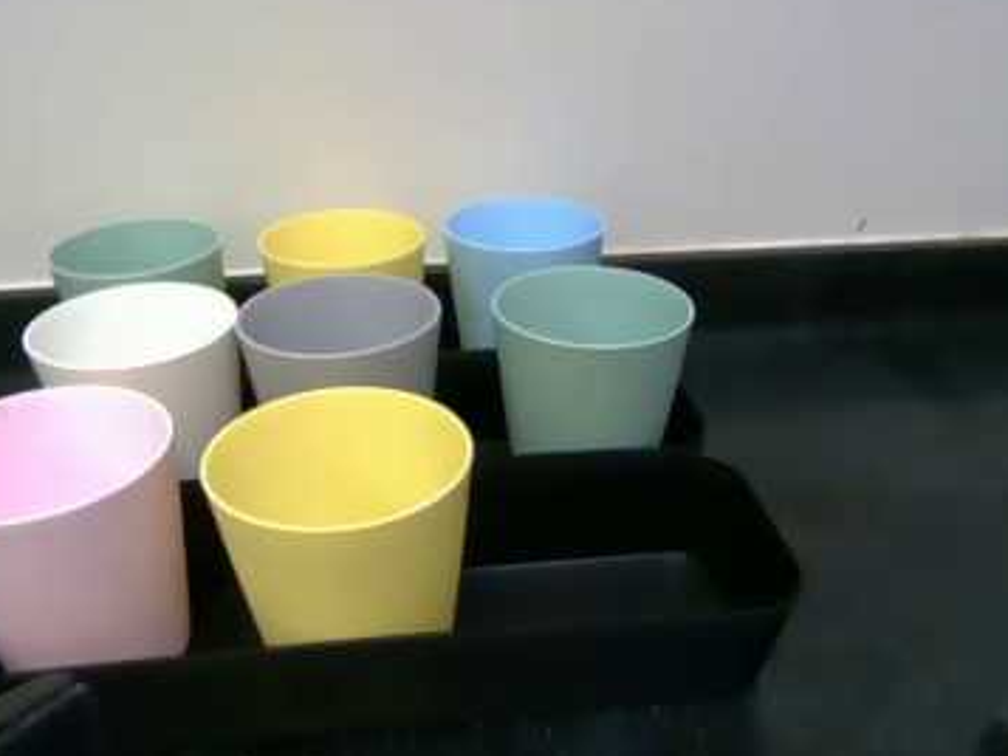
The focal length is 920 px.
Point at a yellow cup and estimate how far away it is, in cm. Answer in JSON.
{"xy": [331, 472], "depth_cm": 30.0}
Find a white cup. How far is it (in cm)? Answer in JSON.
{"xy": [139, 337], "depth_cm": 35.8}
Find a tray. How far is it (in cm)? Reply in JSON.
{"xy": [628, 576], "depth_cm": 34.3}
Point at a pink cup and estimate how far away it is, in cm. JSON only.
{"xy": [38, 483], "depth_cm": 28.9}
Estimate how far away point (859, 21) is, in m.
0.444
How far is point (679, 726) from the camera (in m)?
0.284
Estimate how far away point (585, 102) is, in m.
0.446
